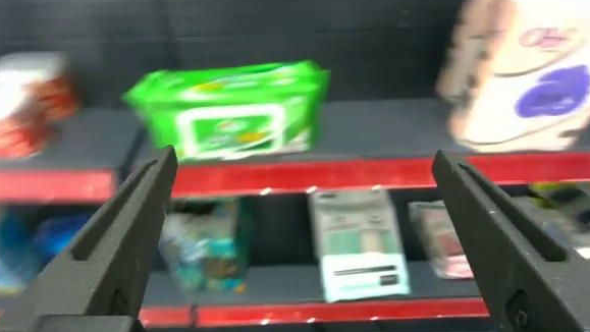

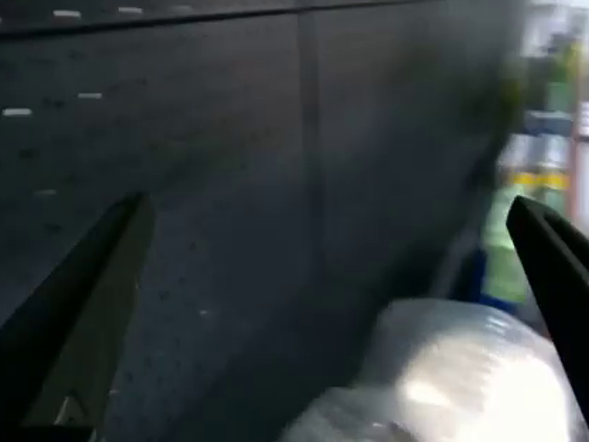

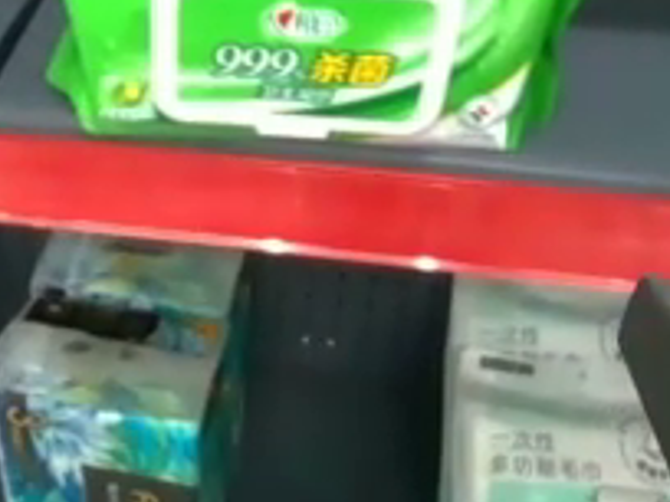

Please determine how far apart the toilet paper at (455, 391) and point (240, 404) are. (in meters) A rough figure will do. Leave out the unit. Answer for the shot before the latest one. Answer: 0.31
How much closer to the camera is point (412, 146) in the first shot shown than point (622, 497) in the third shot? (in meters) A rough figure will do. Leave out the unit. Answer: 0.28
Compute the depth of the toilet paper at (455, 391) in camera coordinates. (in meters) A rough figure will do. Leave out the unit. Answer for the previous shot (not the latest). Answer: 0.19
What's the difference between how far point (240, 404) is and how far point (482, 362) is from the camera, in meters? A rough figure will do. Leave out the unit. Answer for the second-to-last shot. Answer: 0.25
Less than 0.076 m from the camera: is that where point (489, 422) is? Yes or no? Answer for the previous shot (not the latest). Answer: No
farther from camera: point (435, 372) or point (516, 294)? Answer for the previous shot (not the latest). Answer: point (516, 294)
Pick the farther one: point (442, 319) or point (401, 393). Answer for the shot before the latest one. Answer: point (442, 319)
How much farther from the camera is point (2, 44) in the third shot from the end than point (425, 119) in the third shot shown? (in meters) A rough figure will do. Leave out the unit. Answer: 0.13
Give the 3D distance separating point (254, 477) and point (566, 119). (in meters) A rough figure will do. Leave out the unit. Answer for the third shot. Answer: 0.42
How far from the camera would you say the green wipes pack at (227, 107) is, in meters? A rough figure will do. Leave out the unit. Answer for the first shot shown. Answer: 0.37
